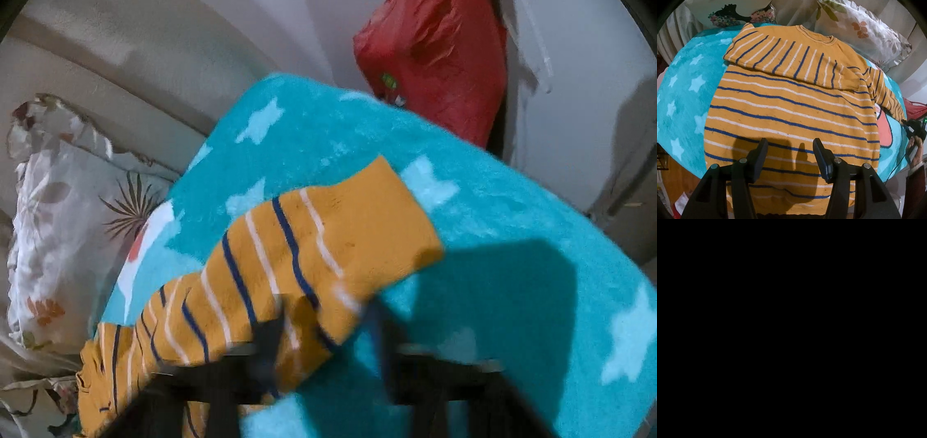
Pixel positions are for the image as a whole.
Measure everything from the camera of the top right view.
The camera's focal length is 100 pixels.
Prompt: For this image, determine the depth of the orange striped sweater at x=785, y=115. Measure in millimeters. Roughly is fine.
Response: 170 mm

Prompt: For this image, determine the depth of the point at x=722, y=183. Measure in millimeters. Roughly is fine.
Response: 51 mm

Prompt: For this image, determine the depth of the point at x=818, y=99. Measure in millimeters. Roughly is fine.
Response: 194 mm

Prompt: For this image, determine the depth of the point at x=817, y=121. Measure in millimeters. Roughly is fine.
Response: 179 mm

Prompt: For this image, determine the depth of the point at x=813, y=113. Measure in millimeters. Roughly is fine.
Response: 182 mm

Prompt: For this image, determine the depth of the point at x=849, y=48. Measure in millimeters. Roughly is fine.
Response: 276 mm

Prompt: Could you work out the distance between the point at x=722, y=183 and the orange striped sweater at x=785, y=115 (millimeters)? Roughly is fine.
Response: 136 mm

Prompt: How far are the point at x=849, y=48 and the point at x=818, y=99 from each other (millimeters)? Roughly is fine.
Response: 272 mm

